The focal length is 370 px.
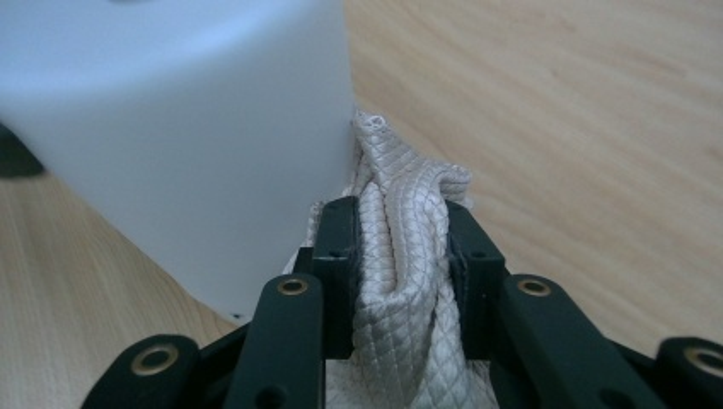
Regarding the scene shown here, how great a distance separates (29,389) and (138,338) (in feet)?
0.141

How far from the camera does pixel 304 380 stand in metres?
0.049

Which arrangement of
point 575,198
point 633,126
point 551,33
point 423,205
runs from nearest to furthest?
point 423,205
point 575,198
point 633,126
point 551,33

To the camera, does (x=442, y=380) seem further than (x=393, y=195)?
No

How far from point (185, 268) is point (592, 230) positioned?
168 mm

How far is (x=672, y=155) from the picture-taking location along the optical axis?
7.32 inches

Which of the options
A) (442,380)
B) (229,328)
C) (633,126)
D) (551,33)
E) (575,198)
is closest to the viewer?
(442,380)

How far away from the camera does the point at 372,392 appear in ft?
0.261

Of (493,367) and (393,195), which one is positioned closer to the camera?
(493,367)

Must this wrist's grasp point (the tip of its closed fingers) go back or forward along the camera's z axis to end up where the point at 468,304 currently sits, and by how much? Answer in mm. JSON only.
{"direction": "back", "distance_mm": 35}

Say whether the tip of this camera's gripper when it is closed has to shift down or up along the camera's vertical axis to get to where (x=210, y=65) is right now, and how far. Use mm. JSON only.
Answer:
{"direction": "up", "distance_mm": 34}

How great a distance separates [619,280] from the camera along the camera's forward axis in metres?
0.152

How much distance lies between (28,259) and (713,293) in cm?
30.8

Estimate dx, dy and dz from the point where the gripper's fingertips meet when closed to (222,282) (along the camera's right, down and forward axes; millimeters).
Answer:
(-55, 17, 11)

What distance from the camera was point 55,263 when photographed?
0.593 feet

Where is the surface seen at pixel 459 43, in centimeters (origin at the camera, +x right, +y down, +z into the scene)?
(6.9, -11.3, 25.6)

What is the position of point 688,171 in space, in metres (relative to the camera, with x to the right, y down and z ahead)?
(0.161, -0.017, 0.180)

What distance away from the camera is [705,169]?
179mm

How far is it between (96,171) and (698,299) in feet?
0.675

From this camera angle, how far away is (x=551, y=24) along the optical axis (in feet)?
0.852

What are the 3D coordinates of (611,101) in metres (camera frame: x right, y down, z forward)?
(0.145, -0.060, 0.211)

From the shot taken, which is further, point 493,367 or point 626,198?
point 626,198

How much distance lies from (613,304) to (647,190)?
0.216 ft

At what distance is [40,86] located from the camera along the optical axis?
2.48 inches

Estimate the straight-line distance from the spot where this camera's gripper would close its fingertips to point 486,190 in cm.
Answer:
9.1

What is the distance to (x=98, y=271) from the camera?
0.176m

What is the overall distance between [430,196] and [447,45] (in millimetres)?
197
